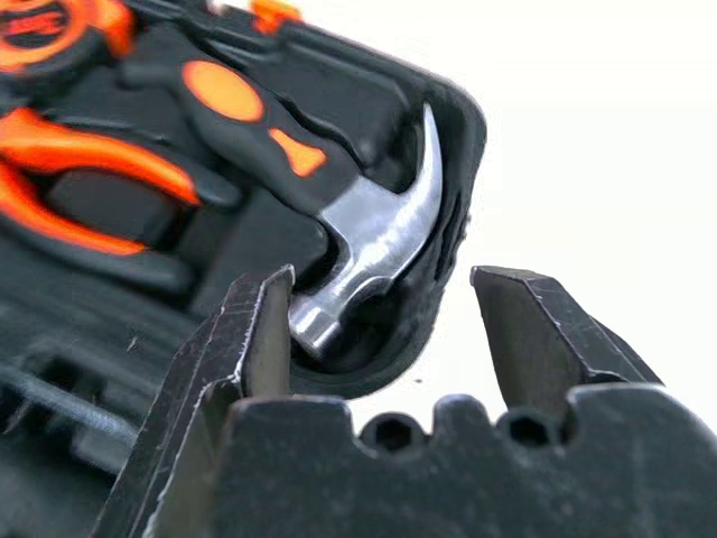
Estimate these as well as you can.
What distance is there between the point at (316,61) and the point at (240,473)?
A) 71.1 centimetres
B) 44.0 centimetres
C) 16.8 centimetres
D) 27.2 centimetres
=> C
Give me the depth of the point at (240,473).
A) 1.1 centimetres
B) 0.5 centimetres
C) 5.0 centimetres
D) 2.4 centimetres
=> C
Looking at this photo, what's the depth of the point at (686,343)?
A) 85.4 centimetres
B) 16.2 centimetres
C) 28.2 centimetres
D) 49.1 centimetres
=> B
